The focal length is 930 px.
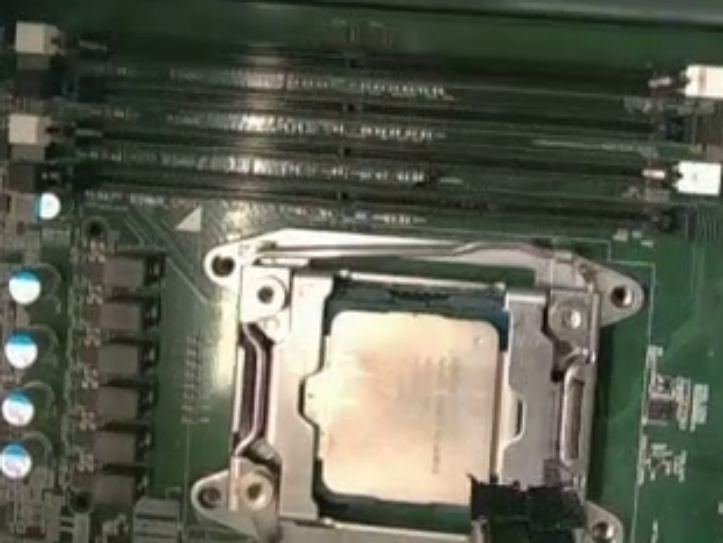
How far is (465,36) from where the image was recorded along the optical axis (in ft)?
0.694

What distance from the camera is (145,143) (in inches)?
8.91

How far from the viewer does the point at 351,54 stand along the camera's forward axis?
0.216 metres

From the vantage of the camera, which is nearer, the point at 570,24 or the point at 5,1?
the point at 570,24

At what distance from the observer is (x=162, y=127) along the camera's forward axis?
225 millimetres

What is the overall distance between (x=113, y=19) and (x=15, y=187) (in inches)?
1.81

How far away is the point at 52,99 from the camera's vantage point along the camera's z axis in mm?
218

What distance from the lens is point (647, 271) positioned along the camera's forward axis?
0.698 ft

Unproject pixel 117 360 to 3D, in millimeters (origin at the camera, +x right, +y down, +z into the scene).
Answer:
(-57, 20, 229)

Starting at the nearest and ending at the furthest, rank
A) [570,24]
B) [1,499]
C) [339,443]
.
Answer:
[570,24] → [339,443] → [1,499]

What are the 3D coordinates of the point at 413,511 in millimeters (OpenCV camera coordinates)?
(13, 56, 226)

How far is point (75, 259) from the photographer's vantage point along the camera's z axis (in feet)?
0.768

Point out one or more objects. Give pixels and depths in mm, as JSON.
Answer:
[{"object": "CPU socket", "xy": [427, 406], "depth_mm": 217}]

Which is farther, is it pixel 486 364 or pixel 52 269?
pixel 52 269

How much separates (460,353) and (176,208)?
77mm

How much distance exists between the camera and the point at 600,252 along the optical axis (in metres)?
0.214

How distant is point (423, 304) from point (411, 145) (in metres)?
0.037

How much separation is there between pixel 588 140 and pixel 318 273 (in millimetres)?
70
